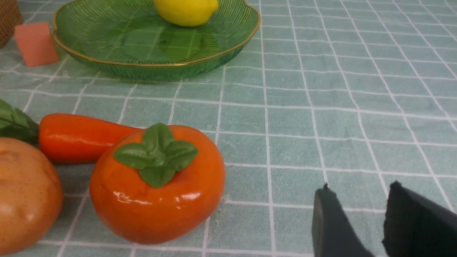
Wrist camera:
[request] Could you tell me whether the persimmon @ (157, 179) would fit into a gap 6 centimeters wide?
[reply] no
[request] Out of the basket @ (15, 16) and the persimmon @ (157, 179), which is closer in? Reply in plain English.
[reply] The persimmon is nearer the lens.
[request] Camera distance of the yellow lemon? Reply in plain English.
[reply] That's 43.5 centimeters.
